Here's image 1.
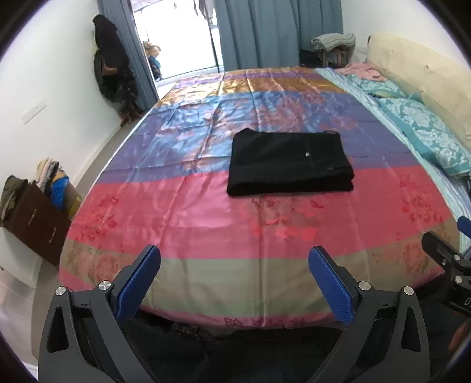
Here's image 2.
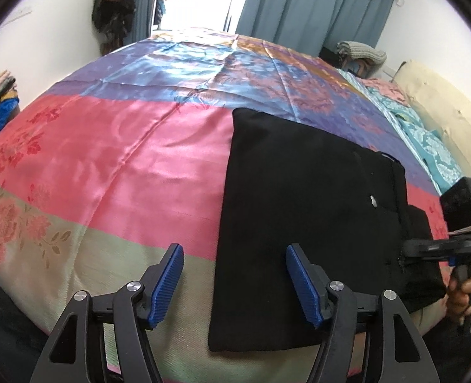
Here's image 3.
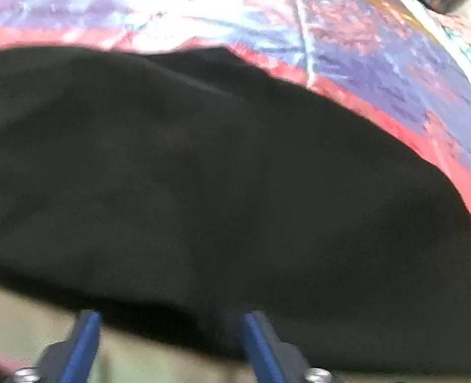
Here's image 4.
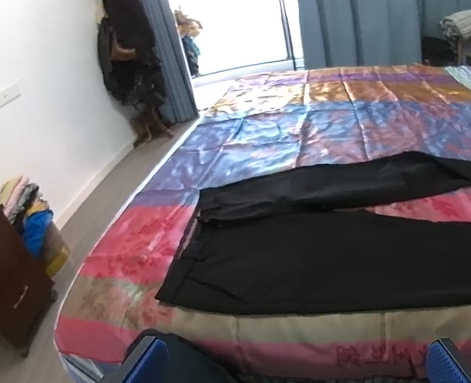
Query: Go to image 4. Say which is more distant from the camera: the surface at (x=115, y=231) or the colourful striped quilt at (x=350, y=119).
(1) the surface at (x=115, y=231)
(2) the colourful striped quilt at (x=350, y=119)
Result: 2
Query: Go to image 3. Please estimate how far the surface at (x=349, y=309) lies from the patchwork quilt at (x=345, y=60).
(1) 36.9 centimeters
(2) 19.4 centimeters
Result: 1
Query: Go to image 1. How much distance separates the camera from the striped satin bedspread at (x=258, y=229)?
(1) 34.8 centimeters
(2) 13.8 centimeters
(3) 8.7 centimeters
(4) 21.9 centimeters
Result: 1
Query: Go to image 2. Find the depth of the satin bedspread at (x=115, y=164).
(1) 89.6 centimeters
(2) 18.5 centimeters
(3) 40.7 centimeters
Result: 2
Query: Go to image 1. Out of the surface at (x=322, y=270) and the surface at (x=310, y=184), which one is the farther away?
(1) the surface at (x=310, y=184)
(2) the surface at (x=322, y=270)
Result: 1
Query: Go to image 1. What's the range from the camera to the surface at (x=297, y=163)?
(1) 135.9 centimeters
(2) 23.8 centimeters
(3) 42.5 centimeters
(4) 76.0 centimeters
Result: 3
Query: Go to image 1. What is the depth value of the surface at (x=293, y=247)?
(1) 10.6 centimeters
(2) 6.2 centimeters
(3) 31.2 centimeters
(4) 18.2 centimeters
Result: 3
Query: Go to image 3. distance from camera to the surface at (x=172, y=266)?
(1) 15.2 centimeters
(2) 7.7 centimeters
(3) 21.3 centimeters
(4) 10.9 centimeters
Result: 1
